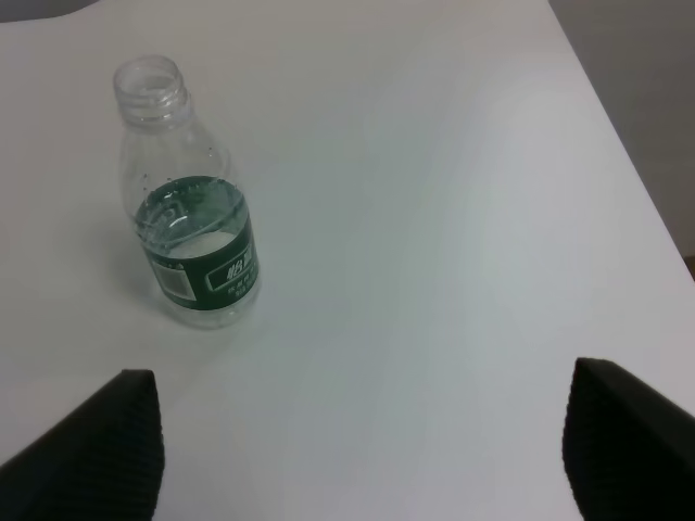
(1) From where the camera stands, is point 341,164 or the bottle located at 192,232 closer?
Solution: the bottle located at 192,232
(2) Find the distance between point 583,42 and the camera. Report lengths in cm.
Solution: 74.4 cm
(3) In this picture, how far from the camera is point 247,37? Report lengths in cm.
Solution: 56.6 cm
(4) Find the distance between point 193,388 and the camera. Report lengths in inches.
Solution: 14.4 in
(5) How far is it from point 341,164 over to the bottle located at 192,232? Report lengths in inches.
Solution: 6.8 in
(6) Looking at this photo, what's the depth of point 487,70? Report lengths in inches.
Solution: 21.0 in
